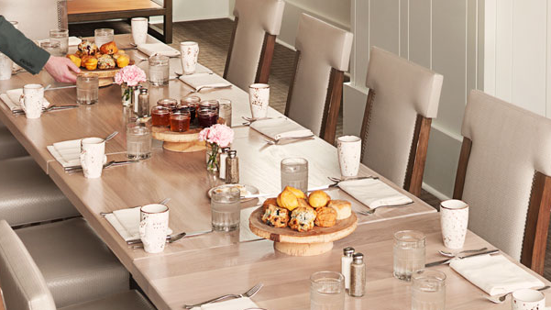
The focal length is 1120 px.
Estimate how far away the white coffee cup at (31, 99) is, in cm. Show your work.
Edge pixels: (33, 84), (33, 119)
Physical size ≈ 10.9 cm
Apparent size = 119 - 84 = 35 px
Depth = focal length * physical size / apparent size = 1120 * 10.9 / 35 = 348.8 cm
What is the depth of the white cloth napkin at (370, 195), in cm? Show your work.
Edge pixels: (338, 184), (412, 202)
Physical size ≈ 19.3 cm
Apparent size = sqrt((412 - 338)^2 + (202 - 184)^2) = 76 px
Depth = focal length * physical size / apparent size = 1120 * 19.3 / 76 = 284.4 cm
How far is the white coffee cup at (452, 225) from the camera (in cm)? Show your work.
Edge pixels: (452, 198), (456, 252)
Physical size ≈ 11.8 cm
Apparent size = sqrt((456 - 452)^2 + (252 - 198)^2) = 54 px
Depth = focal length * physical size / apparent size = 1120 * 11.8 / 54 = 244.7 cm
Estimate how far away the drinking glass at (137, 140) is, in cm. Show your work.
Edge pixels: (138, 119), (138, 160)
Physical size ≈ 11.1 cm
Apparent size = 160 - 119 = 41 px
Depth = focal length * physical size / apparent size = 1120 * 11.1 / 41 = 303.2 cm
